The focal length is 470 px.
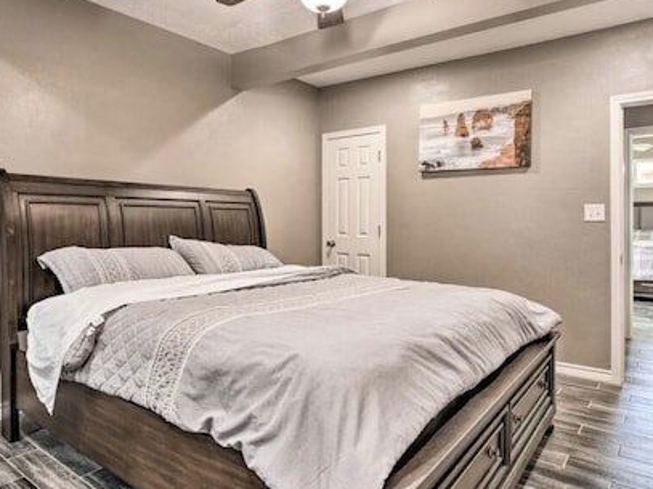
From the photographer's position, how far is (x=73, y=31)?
3013 millimetres

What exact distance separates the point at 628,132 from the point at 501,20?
2.69 meters

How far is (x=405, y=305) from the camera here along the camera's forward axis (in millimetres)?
2102

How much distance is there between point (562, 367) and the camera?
12.9 feet

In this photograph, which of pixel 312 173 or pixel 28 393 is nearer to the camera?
pixel 28 393

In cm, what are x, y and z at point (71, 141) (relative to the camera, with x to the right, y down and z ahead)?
(-173, -70, 303)

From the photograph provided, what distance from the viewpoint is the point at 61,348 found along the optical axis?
203 cm

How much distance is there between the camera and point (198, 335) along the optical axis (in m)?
1.66

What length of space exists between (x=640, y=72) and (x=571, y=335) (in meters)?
2.04

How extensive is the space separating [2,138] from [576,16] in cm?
396

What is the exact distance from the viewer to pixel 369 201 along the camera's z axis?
4.88m

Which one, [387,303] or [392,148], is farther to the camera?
[392,148]

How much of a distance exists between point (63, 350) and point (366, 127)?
366 cm

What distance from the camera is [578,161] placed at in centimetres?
380

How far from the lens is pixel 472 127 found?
13.8ft

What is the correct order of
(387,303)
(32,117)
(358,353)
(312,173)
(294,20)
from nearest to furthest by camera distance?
1. (358,353)
2. (387,303)
3. (32,117)
4. (294,20)
5. (312,173)

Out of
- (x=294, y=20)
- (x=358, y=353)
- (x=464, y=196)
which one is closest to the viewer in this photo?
(x=358, y=353)

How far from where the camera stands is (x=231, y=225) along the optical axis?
12.9 feet

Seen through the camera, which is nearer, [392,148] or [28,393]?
[28,393]

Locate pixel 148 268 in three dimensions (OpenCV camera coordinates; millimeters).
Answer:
(-1091, 144, 2787)

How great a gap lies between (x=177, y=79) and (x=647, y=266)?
715 cm

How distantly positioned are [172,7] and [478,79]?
104 inches

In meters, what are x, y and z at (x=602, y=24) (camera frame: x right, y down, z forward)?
(2.06, -1.65, 3.59)
